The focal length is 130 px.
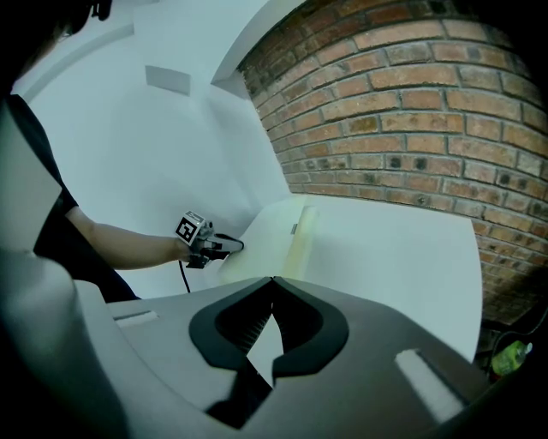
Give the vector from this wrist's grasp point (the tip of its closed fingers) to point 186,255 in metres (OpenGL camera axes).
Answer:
(-0.239, -0.054, -0.203)

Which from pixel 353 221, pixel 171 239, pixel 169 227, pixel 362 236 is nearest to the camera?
pixel 171 239

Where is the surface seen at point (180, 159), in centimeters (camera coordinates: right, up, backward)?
(-44.8, 26.8, -50.3)

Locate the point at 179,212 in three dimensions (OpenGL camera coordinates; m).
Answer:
(-0.470, 0.021, -0.551)

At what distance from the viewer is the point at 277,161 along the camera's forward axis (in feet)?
2.13

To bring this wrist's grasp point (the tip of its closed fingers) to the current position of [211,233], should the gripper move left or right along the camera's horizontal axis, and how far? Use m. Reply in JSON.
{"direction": "left", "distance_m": 0.181}

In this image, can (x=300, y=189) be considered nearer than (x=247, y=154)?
No

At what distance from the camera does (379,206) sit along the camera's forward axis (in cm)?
38.7

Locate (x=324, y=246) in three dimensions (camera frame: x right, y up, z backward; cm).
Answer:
(15.3, -9.4, -38.1)

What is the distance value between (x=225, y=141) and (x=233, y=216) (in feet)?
1.18

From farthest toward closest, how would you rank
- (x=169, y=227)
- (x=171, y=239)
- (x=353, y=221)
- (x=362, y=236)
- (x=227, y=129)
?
(x=169, y=227), (x=227, y=129), (x=353, y=221), (x=362, y=236), (x=171, y=239)

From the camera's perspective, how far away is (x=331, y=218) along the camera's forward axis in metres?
0.45

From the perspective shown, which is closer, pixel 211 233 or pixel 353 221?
pixel 211 233

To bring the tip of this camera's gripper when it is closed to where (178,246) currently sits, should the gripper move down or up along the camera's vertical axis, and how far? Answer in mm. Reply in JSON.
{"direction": "down", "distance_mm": 28}

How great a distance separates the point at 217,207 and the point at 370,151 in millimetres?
689

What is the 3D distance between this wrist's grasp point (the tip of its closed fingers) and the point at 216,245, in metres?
0.27

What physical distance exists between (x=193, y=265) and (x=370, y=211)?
0.60 metres

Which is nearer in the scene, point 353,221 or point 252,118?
point 353,221

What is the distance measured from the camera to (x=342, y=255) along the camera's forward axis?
0.33m

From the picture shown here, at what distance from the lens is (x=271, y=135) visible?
22.19 inches

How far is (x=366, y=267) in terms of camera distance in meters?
0.27

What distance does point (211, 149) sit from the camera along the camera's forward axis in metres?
0.57

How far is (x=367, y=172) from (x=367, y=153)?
0.07 meters

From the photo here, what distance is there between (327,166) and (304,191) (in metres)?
0.20

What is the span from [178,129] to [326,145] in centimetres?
66.6

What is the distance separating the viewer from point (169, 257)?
277 mm

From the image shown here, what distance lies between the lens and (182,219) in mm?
296
